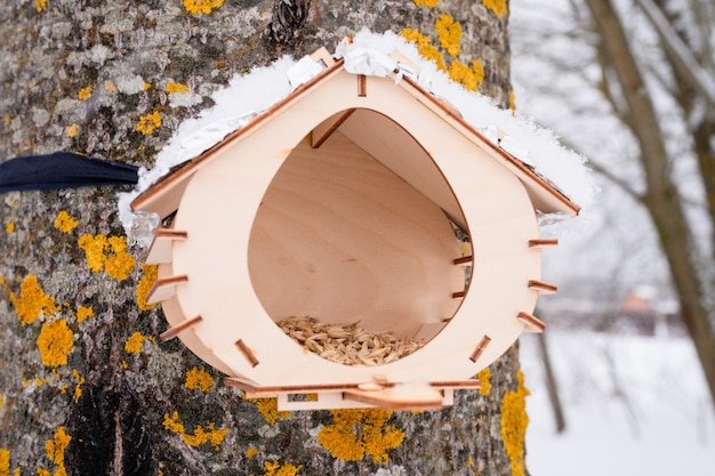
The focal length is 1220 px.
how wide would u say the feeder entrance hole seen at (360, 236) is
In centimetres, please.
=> The feeder entrance hole seen at (360, 236): about 13.0 centimetres.
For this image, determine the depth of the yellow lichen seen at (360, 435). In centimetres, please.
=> Looks like 69.1 centimetres.
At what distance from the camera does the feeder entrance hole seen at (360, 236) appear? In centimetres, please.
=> Approximately 73.0 centimetres.
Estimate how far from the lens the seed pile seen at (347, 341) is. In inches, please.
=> The camera is 26.5 inches from the seed pile seen at (347, 341).
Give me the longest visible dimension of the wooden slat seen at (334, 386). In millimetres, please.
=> It's 127 millimetres long.
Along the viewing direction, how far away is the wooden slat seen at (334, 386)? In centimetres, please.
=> The depth is 59.2 centimetres.
